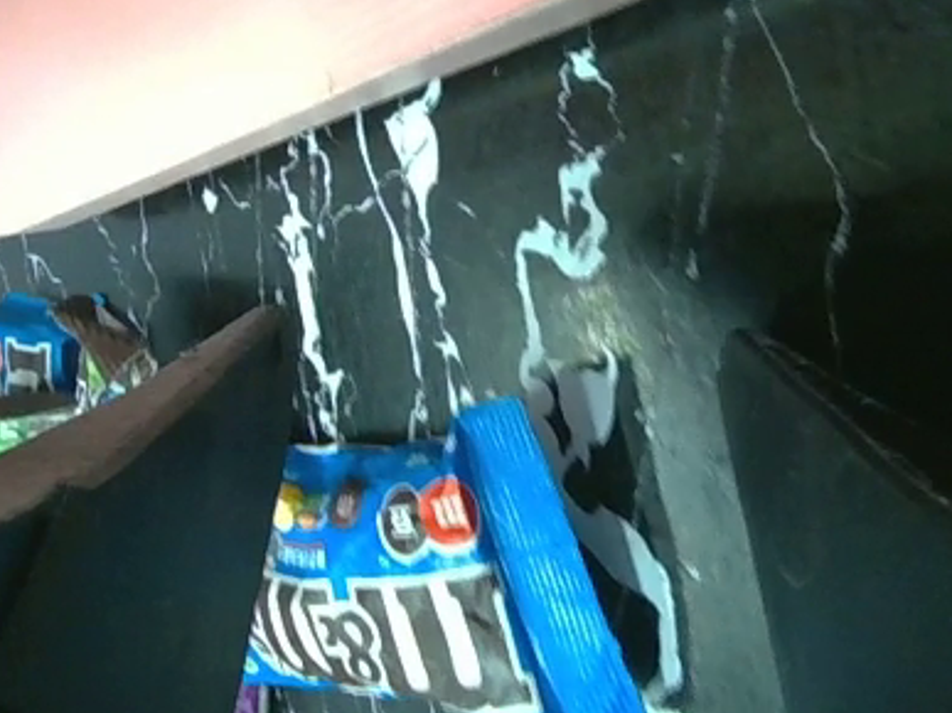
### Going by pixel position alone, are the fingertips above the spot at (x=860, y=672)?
yes

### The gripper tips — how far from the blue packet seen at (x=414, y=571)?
approx. 5.4 centimeters

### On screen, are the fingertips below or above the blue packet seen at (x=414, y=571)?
above

